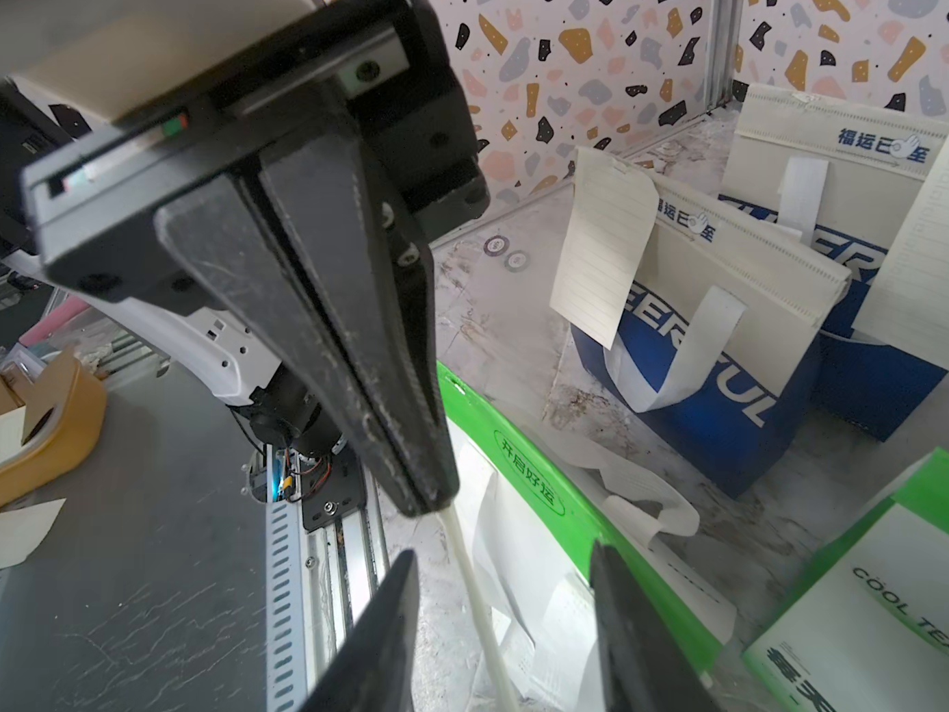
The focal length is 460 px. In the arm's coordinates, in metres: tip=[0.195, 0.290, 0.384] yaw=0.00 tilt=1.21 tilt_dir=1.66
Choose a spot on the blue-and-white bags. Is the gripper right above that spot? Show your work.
Blue-and-white bags: pixel (726, 299)
Spot straight below the gripper: (579, 669)
Error right in the image ≈ 0.109 m
Error up in the image ≈ 0.174 m
Image right, in the arm's axes = (cos(yaw), sin(yaw)) = (cos(0.00), sin(0.00)) = (1.000, 0.000)
Image up, in the arm's axes = (-sin(yaw), cos(yaw)) = (0.000, 1.000)
Move = error right × image right + error up × image up = 0.109 × (1.000, 0.000) + 0.174 × (0.000, 1.000) = (0.109, 0.174) m
New position = tip + move = (0.195, 0.290) + (0.109, 0.174) = (0.304, 0.464) m
Distance to move = √(0.109² + 0.174²) = 0.205 m
Lined up (within 0.02 m)? 0.205 ≥ 0.02, so no
